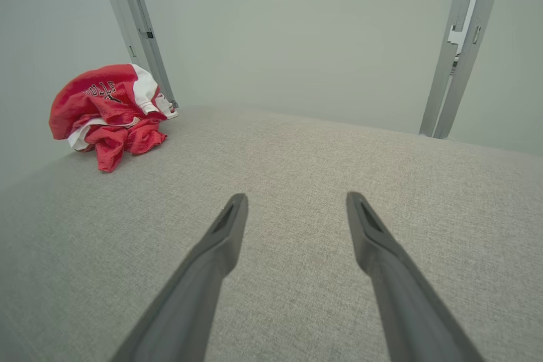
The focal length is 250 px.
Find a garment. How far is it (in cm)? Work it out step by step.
Location: (110, 107)
Endpoints: (69, 144), (157, 83)
Size in pixels = √((157 − 69)² + (144 − 83)²) = 107 px
True size ≈ 16.6 cm
Depth = focal length × true size ÷ size in pixels = 250 × 16.6 ÷ 107 = 38.8 cm
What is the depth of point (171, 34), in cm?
88.8
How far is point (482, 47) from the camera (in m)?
0.529
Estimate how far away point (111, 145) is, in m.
0.366
